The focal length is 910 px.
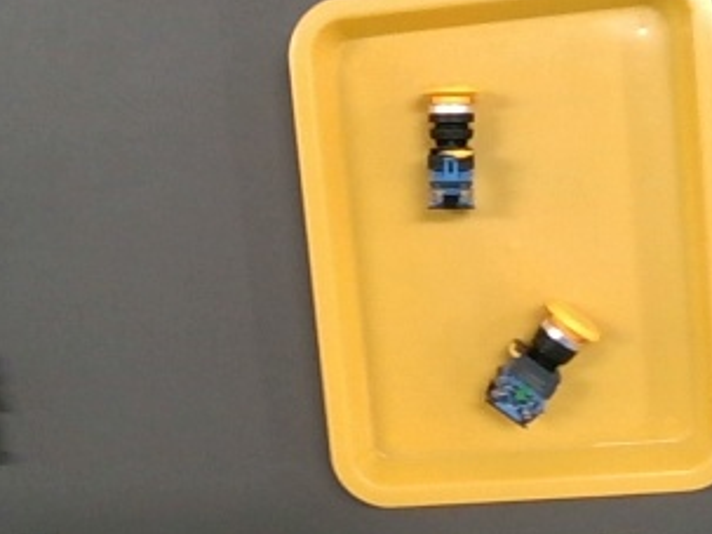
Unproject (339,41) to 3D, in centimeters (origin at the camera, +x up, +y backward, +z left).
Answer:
(14.9, -59.6, 1.1)

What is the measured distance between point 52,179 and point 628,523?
1.524 feet

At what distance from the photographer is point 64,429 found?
0.67 m

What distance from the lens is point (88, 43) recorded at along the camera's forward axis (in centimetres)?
63.0

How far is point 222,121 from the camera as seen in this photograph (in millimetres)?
623

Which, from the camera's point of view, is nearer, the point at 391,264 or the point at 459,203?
the point at 459,203

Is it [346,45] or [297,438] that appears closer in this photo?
[346,45]

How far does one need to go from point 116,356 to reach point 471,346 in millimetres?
252

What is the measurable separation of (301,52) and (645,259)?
0.26 meters

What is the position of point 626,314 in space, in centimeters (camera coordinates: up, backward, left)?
(-3.1, -59.6, -17.8)

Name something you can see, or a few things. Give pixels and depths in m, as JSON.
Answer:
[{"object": "yellow tray", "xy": [673, 151], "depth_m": 0.579}]

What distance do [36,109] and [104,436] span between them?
23.8 centimetres

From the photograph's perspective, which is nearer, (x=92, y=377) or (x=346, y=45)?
(x=346, y=45)

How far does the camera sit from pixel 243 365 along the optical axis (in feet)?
2.11

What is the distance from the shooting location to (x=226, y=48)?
0.62 m

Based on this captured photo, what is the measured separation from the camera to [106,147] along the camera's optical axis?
0.64 metres

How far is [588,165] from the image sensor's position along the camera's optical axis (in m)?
0.59

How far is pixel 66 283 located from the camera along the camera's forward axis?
65.3 cm
